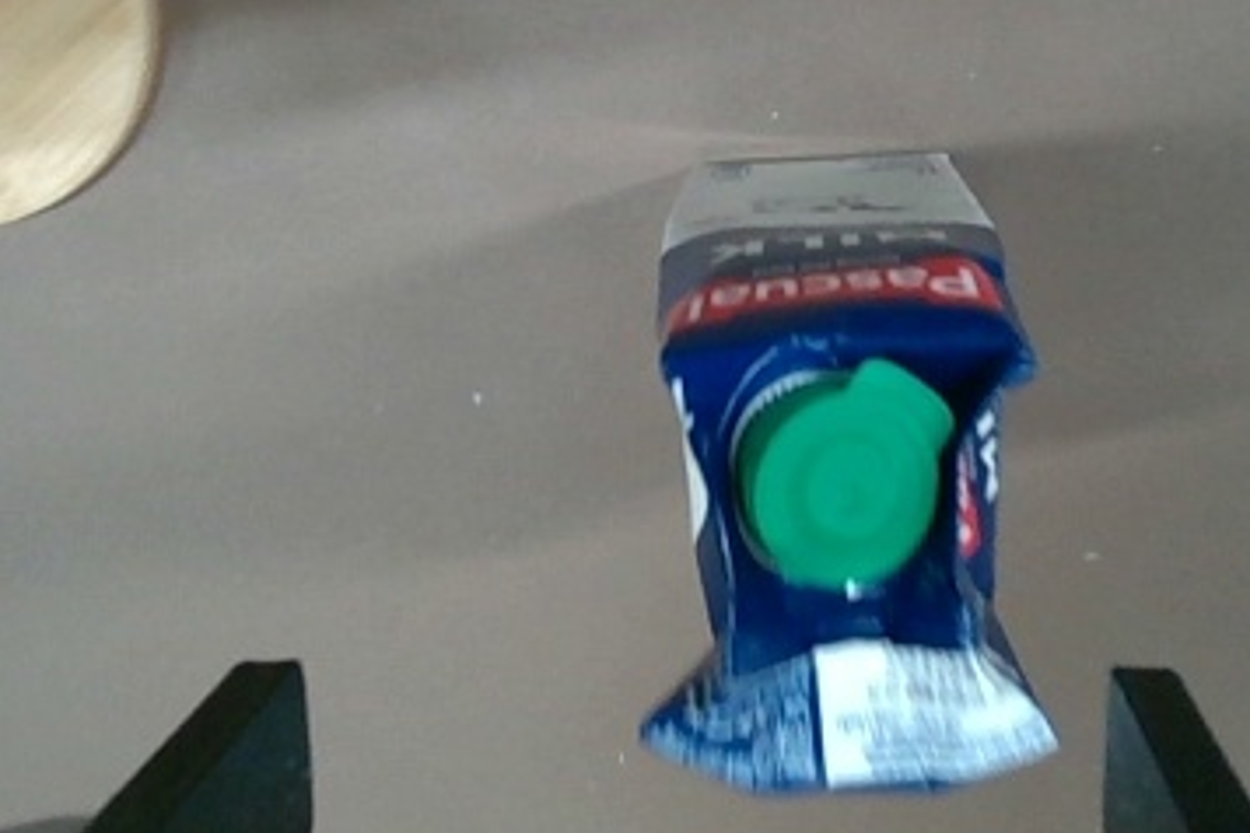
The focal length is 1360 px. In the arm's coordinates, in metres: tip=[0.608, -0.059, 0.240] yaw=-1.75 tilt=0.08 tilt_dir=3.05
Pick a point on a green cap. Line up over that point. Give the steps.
Green cap: at (838, 463)
Going straight down, the gripper lands at: (723, 582)
Gap right in the picture ~ 0.018 m
Gap up in the picture ~ 0.020 m
Picture right, in the arm's axes = (cos(yaw), sin(yaw)) = (cos(-1.75), sin(-1.75)) = (-0.178, -0.984)
Picture up, in the arm's axes = (-sin(yaw), cos(yaw)) = (0.984, -0.178)
Move = gap right * picture right + gap up * picture up = 0.018 * (-0.178, -0.984) + 0.020 * (0.984, -0.178) = (0.016, -0.021) m
Target = tip + move = (0.608, -0.059) + (0.016, -0.021) = (0.624, -0.080) m
Distance to move = sqrt(0.016**2 + (-0.021)**2) = 0.026 m
Lined up before the move (within 0.02 m)? 0.026 >= 0.02, so no
